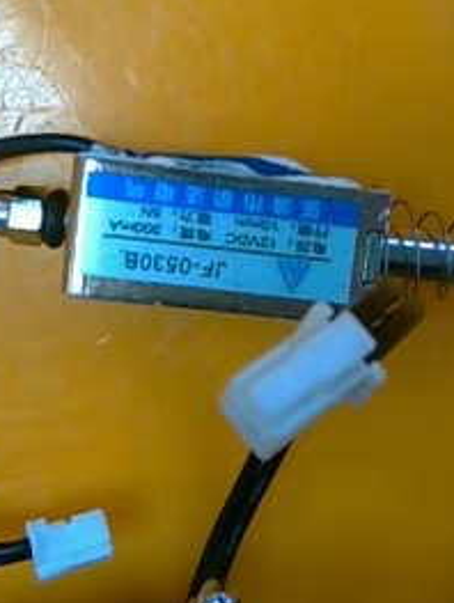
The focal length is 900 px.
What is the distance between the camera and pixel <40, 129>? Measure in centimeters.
approximately 9.6 cm

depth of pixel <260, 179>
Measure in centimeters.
approximately 8.4 cm

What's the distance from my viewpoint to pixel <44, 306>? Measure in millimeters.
approximately 100 mm

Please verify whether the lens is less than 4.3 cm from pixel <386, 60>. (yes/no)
no

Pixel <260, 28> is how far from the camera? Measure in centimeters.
approximately 9.6 cm

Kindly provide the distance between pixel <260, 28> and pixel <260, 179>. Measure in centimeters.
approximately 2.2 cm

